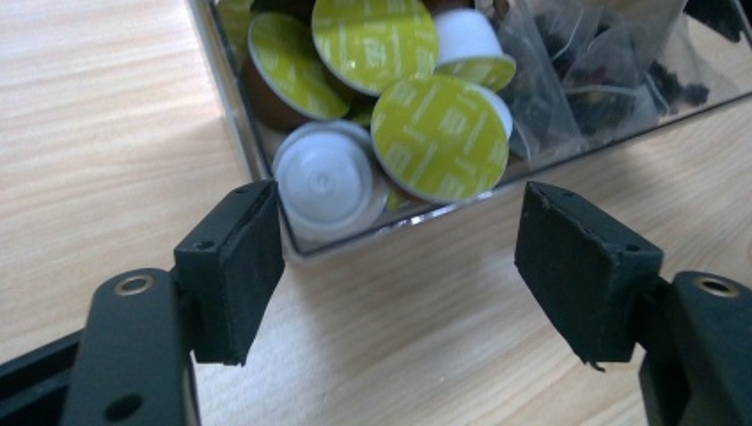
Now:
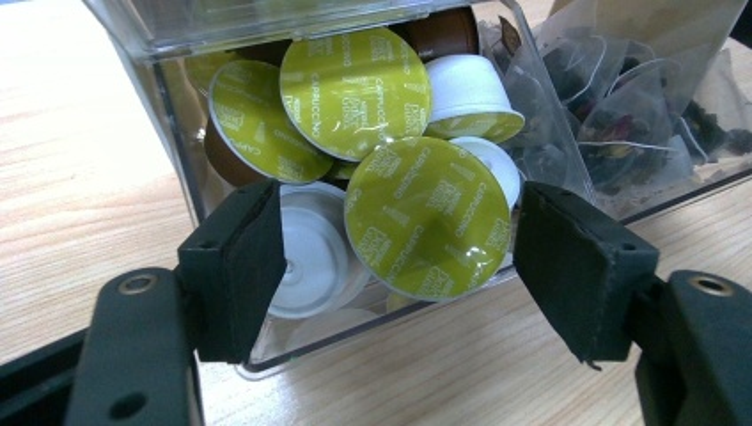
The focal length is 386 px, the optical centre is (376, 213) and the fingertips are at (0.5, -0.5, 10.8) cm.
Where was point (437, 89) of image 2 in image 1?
[442, 39]
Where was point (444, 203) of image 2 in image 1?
[453, 125]
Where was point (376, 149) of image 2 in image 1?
[395, 84]
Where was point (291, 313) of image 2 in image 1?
[325, 222]
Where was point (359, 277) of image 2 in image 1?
[379, 198]
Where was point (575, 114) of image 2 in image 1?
[557, 71]
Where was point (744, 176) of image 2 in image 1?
[694, 115]
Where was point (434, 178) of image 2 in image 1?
[444, 106]
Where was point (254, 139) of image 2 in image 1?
[287, 78]
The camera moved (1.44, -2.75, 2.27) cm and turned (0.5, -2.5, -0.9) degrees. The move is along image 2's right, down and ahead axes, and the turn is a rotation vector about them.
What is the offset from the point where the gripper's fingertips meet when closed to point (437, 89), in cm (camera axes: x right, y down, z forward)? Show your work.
Match in image 1: (442, 39)
Lens distortion: small
Without the rotation = (442, 39) rotated by (-0.5, 2.5, 0.9) degrees = (462, 43)
Disparity in y = 43 - 89 = -46 px
Pixels from centre = 43 - 213 = -170 px
Depth = (focal length * move down - pixels from centre * move ahead) / disparity = (386 * (-2.75) - (-170) * 2.27) / (-46) = (-1061.5 - (-385.9)) / (-46) = -675.6 / (-46) = 14.7 cm
Right of the camera = (x - centre x) * depth / focal length = (437 - 376) * 14.7 / 386 = 2.3 cm
Down from the camera = (y - centre y) * depth / focal length = (89 - 213) * 14.7 / 386 = -4.7 cm
From the fingertips = (right, down, depth) - fingertips = (2.3, -4.7, 14.7) - (0.5, -0.5, 10.8) = (1.8, -4.2, 3.9) cm
Between the fingers? no
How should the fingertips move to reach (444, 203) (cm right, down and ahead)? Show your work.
Match in image 1: (453, 125)
Lens distortion: small
Without the rotation = (453, 125) rotated by (-0.5, 2.5, 0.9) degrees = (472, 129)
Disparity in y = 129 - 203 = -74 px
Pixels from centre = 129 - 213 = -84 px
Depth = (focal length * move down - pixels from centre * move ahead) / disparity = (386 * (-2.75) - (-84) * 2.27) / (-74) = (-1061.5 - (-190.68)) / (-74) = -870.82 / (-74) = 11.8 cm
Right of the camera = (x - centre x) * depth / focal length = (444 - 376) * 11.8 / 386 = 2.1 cm
Down from the camera = (y - centre y) * depth / focal length = (203 - 213) * 11.8 / 386 = -0.3 cm
From the fingertips = (right, down, depth) - fingertips = (2.1, -0.3, 11.8) - (0.5, -0.5, 10.8) = (1.6, 0.2, 1.0) cm
Between the fingers? maybe
